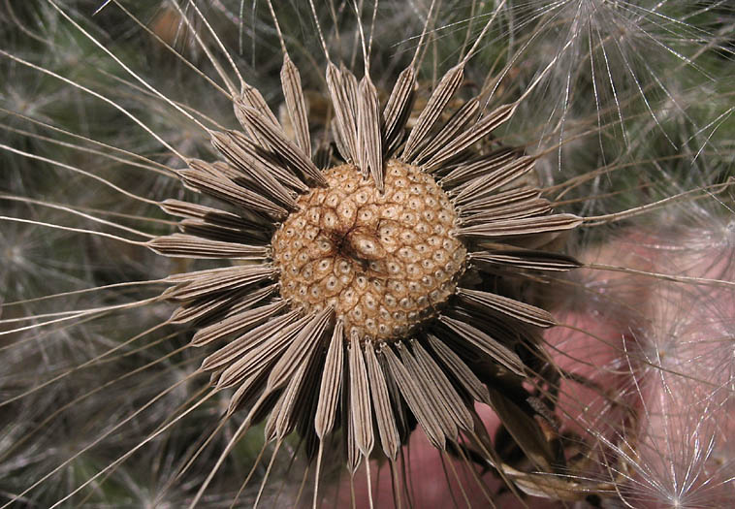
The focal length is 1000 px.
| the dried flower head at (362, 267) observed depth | 5.1 centimetres |
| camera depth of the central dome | 5.1 centimetres |
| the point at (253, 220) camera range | 5.5 centimetres |
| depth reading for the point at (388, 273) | 5.1 centimetres |
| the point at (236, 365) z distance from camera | 5.3 centimetres |
